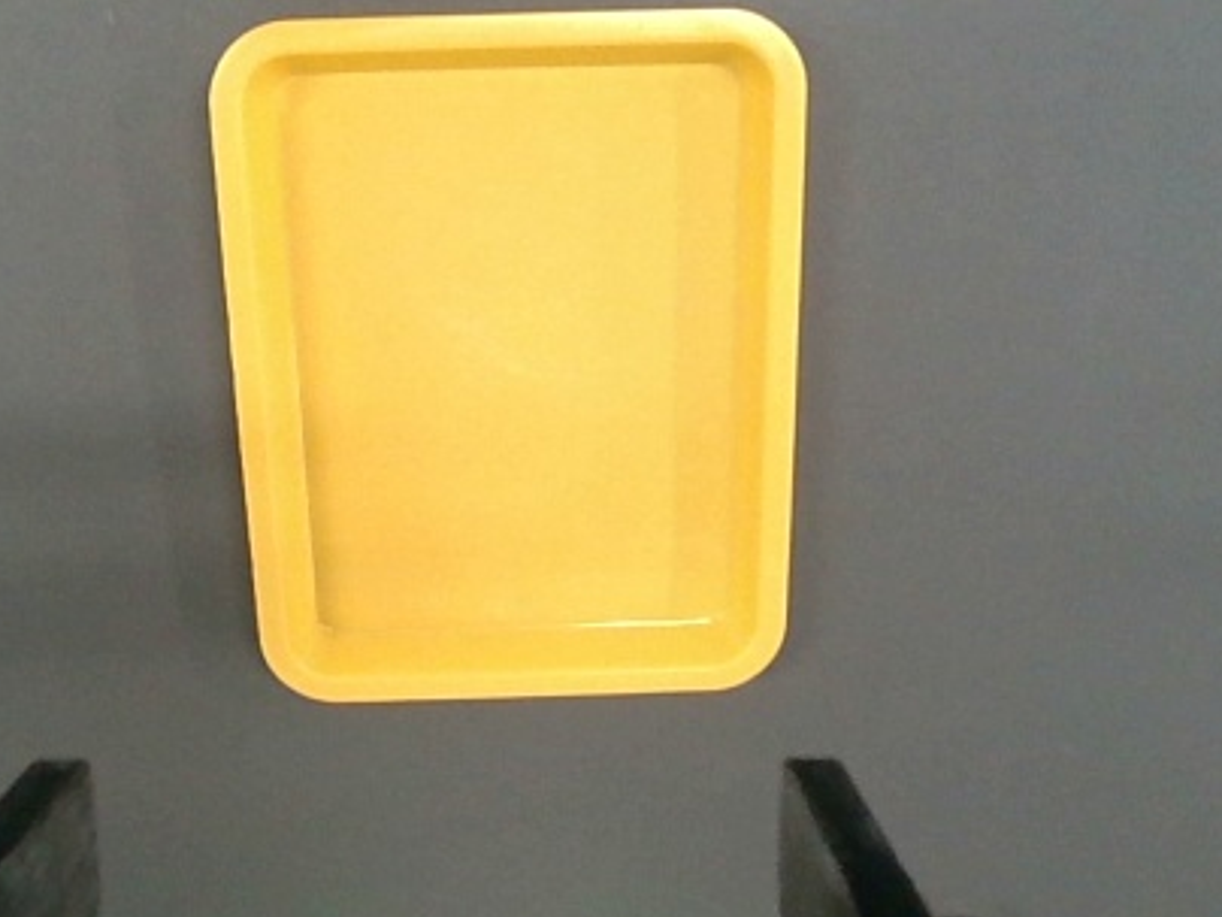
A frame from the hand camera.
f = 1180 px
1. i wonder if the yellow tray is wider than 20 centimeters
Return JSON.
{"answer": true}
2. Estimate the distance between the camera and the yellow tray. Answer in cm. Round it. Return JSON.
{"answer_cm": 56}
